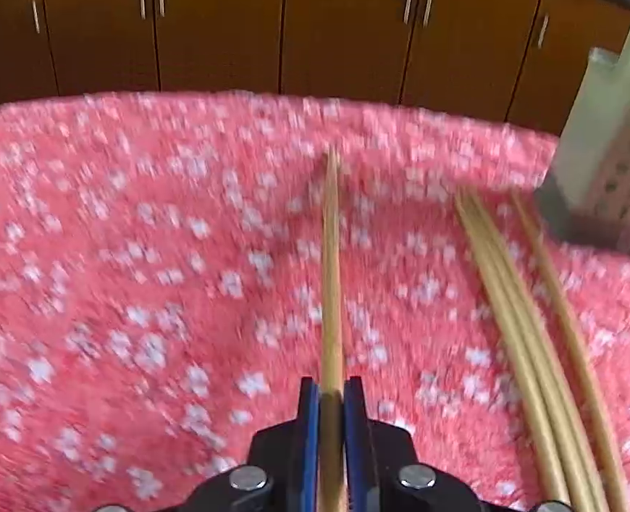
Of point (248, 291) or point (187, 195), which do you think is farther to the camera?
point (187, 195)

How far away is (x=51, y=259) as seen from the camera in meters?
0.20

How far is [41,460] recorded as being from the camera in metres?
0.13

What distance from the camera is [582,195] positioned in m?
0.22

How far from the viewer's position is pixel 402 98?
1.35m

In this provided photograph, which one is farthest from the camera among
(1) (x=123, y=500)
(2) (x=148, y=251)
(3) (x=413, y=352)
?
(2) (x=148, y=251)

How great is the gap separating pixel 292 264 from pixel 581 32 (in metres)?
1.48

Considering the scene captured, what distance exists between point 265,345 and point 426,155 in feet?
0.61

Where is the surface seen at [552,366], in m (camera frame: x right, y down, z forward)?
(0.107, 0.048, 0.175)

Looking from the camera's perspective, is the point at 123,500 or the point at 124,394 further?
the point at 124,394

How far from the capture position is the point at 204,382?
0.533ft

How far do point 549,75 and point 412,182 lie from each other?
135.0cm

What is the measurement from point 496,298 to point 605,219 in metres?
0.10

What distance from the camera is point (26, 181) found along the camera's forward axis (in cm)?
24.8

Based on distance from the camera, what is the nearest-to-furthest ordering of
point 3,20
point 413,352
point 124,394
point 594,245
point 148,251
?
1. point 124,394
2. point 413,352
3. point 148,251
4. point 594,245
5. point 3,20

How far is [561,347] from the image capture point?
0.610 ft

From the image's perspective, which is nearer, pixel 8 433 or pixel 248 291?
pixel 8 433

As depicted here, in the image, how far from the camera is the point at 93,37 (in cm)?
115.6

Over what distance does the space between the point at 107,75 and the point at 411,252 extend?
4.558ft

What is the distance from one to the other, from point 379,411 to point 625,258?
205 mm

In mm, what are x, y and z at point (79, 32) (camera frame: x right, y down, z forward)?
(-746, -714, 1138)

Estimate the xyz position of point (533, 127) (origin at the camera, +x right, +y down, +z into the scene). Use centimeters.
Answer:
(77.2, -47.1, 140.8)

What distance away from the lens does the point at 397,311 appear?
0.20 metres
